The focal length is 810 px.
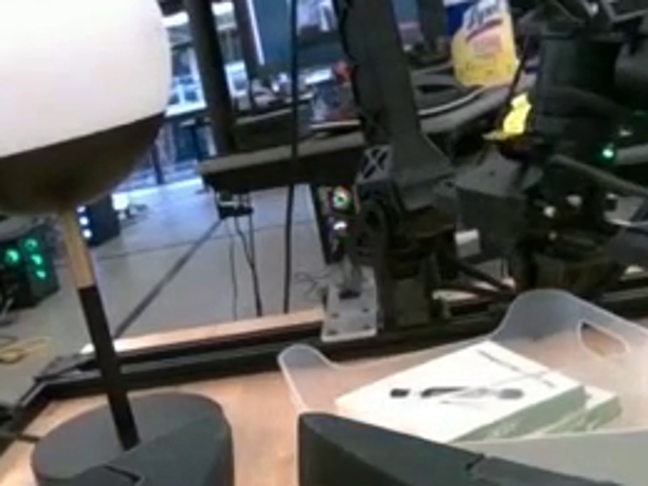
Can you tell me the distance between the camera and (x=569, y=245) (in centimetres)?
55.5

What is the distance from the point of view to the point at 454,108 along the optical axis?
1433 mm

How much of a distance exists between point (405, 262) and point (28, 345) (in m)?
3.62

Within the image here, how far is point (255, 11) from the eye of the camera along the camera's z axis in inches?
49.20

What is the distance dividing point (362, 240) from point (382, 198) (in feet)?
0.17

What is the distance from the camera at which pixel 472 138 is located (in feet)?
4.60

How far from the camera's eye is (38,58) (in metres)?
0.48

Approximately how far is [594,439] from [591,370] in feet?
0.54

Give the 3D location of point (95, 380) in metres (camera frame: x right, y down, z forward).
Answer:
(-0.230, 0.138, 0.783)

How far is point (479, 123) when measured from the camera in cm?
141.9

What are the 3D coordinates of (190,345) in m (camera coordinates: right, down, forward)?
(-0.140, 0.106, 0.825)

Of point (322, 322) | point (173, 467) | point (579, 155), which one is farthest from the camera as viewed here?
point (322, 322)

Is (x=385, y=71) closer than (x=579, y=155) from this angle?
No

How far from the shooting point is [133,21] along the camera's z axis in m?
0.52

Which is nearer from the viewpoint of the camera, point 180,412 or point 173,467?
point 173,467

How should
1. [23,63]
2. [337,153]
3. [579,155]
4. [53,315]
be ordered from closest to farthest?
1. [23,63]
2. [579,155]
3. [337,153]
4. [53,315]

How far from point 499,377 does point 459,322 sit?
0.744 feet

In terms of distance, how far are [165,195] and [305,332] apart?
4286 mm

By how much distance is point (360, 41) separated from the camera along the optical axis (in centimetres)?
71.1

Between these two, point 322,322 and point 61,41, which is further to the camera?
point 322,322

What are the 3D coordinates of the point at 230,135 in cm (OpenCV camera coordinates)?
(-16.6, -18.4, 140.3)

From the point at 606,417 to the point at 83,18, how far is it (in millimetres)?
397

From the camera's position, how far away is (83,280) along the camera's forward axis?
0.57 m
